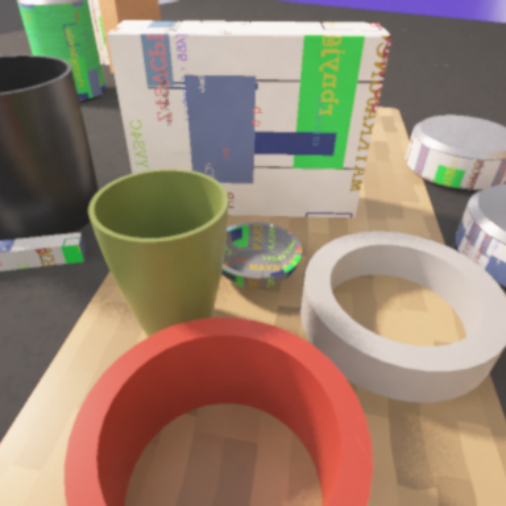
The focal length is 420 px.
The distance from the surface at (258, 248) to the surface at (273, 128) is 8 cm.
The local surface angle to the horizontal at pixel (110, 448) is 90°.
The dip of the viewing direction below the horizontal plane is 39°.
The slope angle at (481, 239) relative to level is 90°.
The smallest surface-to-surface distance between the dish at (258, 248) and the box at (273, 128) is 3 cm.
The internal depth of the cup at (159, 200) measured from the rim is 7 cm.
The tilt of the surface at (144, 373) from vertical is 1°.
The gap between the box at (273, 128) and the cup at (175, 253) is 8 cm.
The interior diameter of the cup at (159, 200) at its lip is 6 cm.
